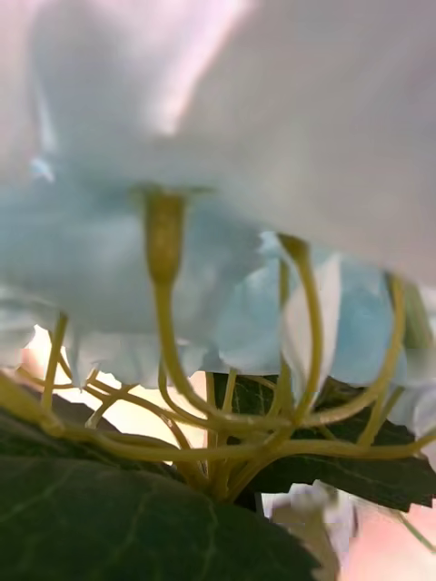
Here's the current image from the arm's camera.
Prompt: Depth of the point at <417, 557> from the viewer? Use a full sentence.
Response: The image puts the point at <417, 557> at a depth of 11.1 inches.

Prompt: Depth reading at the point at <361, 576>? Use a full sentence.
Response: The camera is separated from the point at <361, 576> by 11.0 inches.

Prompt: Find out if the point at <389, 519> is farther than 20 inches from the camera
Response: no

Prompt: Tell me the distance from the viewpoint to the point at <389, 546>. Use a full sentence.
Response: In this image, the depth of the point at <389, 546> is roughly 11.0 inches.

